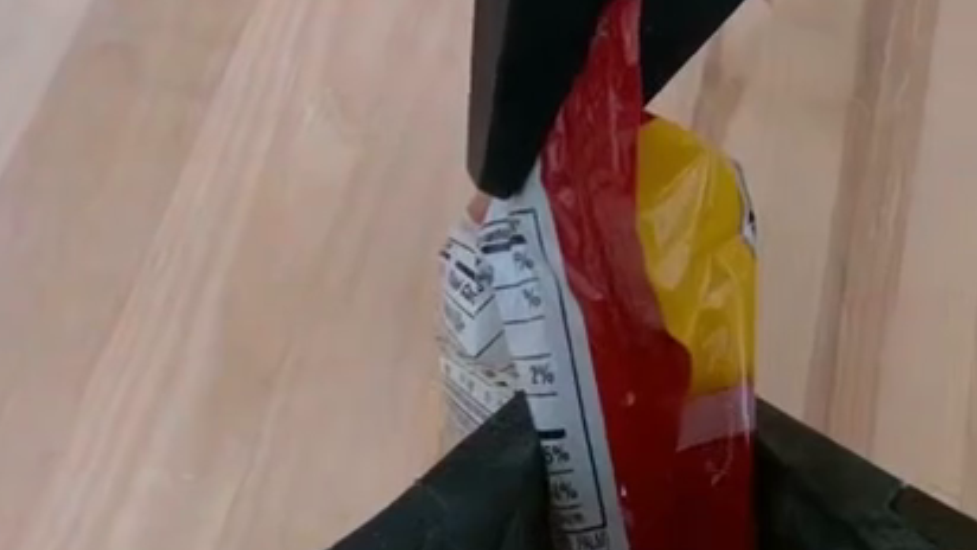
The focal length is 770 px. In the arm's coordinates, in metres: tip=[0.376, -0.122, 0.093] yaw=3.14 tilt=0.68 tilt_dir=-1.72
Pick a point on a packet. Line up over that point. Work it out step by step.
Packet: at (598, 276)
Going straight down, the gripper lands at: (637, 432)
Gap right in the picture ≈ -0.011 m
Gap up in the picture ≈ 0.010 m
Picture right, in the arm's axes = (cos(yaw), sin(yaw)) = (cos(3.14), sin(3.14)) = (-1.000, 0.002)
Picture up, in the arm's axes = (-sin(yaw), cos(yaw)) = (-0.002, -1.000)
Move = gap right × picture right + gap up × picture up = -0.011 × (-1.000, 0.002) + 0.010 × (-0.002, -1.000) = (0.011, -0.010) m
New position = tip + move = (0.376, -0.122) + (0.011, -0.010) = (0.387, -0.132) m
Length of the move = √(0.011² + (-0.010)²) = 0.015 m
Lined up already (within 0.02 m)? 0.015 < 0.02, so yes
